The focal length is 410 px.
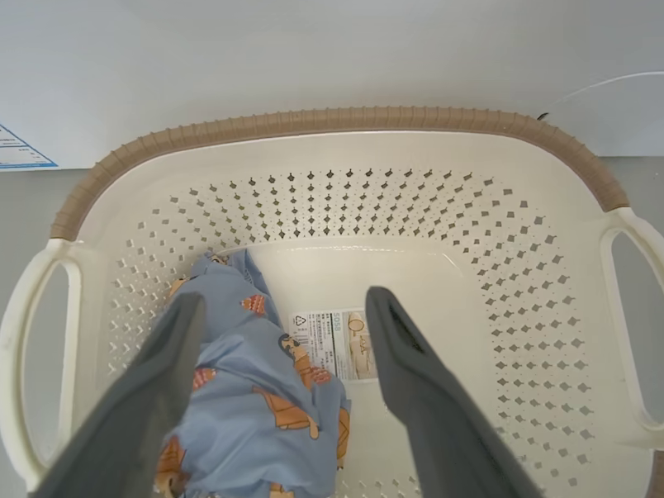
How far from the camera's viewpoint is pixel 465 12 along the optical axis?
173 millimetres

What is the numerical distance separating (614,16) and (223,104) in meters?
0.197

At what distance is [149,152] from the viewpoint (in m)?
0.196

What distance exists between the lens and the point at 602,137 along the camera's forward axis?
0.305m

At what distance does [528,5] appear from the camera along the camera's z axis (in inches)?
6.75

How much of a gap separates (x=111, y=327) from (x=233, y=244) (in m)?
0.109

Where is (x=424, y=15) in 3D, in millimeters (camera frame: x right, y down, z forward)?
(40, -102, 172)

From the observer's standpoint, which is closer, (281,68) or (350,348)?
(281,68)

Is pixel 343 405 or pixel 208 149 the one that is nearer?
pixel 208 149

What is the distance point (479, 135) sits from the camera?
0.210 meters

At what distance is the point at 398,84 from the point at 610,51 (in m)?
0.107

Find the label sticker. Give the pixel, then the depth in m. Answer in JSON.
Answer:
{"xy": [340, 343], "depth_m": 0.300}

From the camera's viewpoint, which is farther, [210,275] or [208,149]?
[210,275]

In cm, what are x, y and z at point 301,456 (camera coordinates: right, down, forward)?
(-1.6, 10.8, 21.2)

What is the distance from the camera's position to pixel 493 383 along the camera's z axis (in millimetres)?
289

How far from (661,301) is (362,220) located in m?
0.233

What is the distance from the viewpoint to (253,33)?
17.3 centimetres

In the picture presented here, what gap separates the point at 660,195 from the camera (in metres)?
0.339
